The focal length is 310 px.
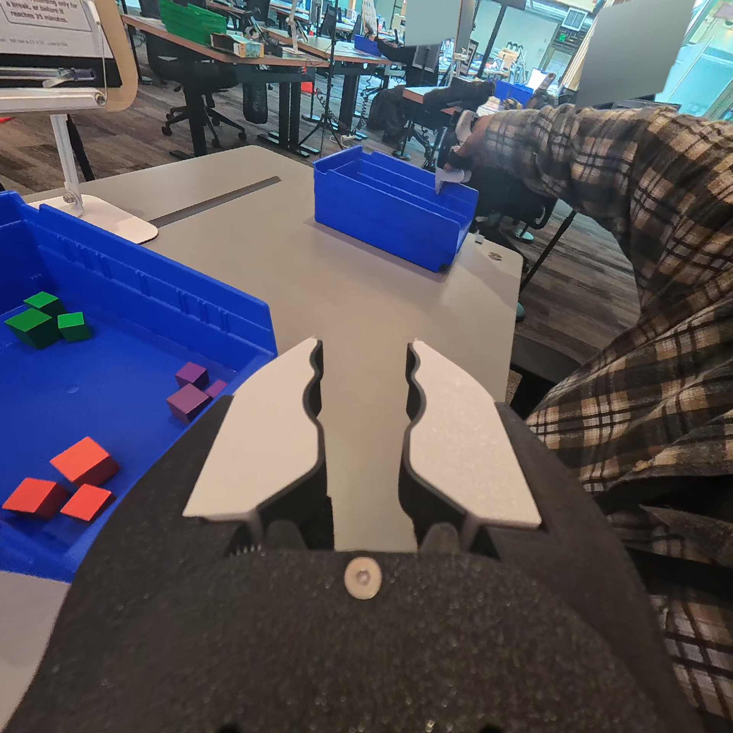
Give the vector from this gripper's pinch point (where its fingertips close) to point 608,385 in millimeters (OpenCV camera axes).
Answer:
(264, 31, 190)

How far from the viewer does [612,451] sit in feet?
0.97

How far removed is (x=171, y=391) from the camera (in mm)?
306

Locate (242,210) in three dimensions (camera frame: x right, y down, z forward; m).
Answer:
(-0.231, -0.291, 0.575)

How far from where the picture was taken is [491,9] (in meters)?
3.63

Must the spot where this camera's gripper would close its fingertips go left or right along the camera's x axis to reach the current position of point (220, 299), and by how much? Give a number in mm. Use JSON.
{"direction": "left", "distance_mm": 134}

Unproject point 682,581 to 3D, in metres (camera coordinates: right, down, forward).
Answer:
(0.215, 0.147, 0.210)

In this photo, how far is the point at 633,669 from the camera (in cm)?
4.4

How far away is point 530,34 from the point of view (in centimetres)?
434.5

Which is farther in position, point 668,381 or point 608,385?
point 608,385

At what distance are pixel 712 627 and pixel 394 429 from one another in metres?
0.25

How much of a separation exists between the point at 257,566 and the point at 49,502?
0.27 meters

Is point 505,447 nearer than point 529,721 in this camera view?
No

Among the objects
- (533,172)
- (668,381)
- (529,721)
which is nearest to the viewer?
(529,721)

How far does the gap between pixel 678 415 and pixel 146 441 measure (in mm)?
448

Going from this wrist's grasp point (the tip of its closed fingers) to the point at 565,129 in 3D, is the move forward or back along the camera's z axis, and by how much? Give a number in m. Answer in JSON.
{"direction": "forward", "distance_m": 0.284}

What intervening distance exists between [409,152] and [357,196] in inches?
162.48

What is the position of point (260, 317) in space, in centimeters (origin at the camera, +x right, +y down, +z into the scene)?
(-9.6, -4.4, 28.0)

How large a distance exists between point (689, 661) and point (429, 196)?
74.0 centimetres

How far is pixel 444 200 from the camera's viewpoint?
0.67m

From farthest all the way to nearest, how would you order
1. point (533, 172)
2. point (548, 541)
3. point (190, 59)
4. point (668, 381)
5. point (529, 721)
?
point (190, 59) > point (533, 172) > point (668, 381) > point (548, 541) > point (529, 721)

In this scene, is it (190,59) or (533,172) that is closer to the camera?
(533,172)

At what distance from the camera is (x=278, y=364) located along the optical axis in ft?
0.35

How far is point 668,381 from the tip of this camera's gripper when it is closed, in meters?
0.32

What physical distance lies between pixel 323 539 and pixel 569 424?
0.30 metres

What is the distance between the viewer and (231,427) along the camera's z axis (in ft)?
0.27

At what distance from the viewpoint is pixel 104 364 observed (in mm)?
308
